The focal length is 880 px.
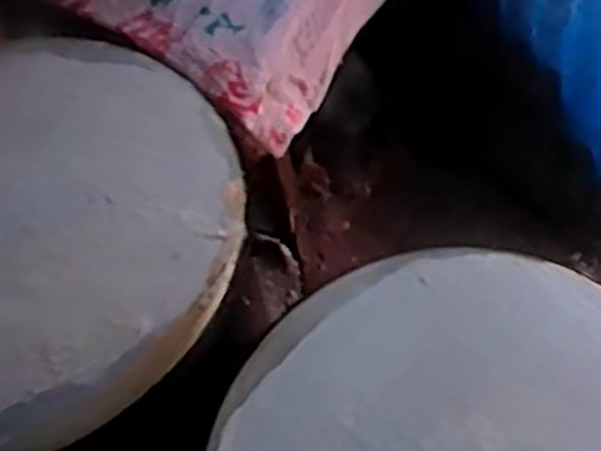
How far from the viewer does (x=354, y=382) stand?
651 mm

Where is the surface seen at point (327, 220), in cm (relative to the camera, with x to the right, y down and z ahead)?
(4.8, -0.9, 150.6)

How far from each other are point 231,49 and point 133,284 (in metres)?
0.377

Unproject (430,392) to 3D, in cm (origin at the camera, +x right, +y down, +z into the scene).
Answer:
(9.5, 12.2, 64.1)

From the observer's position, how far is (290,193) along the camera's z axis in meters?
1.284

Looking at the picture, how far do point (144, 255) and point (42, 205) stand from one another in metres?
0.098

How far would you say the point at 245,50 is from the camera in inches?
37.67

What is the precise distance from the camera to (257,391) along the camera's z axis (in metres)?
0.660

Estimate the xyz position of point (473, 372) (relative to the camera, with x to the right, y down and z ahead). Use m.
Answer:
(0.128, 0.109, 0.646)

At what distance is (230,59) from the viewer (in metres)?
0.957

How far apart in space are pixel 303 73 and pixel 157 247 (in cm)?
38.4

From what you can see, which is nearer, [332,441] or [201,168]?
[332,441]

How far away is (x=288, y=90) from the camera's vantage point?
966 millimetres

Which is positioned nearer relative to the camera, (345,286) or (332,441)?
(332,441)

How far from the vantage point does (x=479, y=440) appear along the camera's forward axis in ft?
2.025

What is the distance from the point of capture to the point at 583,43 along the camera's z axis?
3.867 ft

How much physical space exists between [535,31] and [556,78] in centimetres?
8.9

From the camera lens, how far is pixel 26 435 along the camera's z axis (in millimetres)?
631

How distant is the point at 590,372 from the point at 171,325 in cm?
31.0
